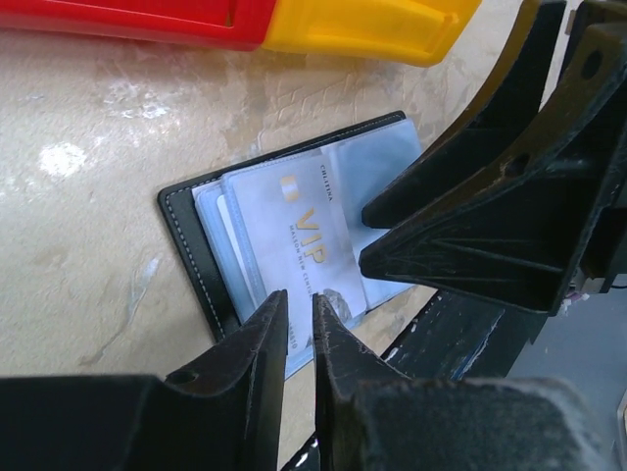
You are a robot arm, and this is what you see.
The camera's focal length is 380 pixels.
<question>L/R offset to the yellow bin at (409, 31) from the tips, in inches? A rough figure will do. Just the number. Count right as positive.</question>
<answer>2</answer>
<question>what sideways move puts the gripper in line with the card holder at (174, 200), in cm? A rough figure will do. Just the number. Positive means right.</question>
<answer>-5</answer>
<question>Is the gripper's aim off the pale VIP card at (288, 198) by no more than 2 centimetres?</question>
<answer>Yes</answer>
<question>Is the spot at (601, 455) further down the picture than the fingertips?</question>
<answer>Yes</answer>
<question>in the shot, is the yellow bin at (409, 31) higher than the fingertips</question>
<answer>Yes</answer>
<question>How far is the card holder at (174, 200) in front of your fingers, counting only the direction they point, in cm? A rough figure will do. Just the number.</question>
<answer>3</answer>
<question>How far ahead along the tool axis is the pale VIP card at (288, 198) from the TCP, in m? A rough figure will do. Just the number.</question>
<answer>0.05</answer>
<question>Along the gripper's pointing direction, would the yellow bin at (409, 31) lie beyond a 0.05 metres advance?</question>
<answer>Yes</answer>
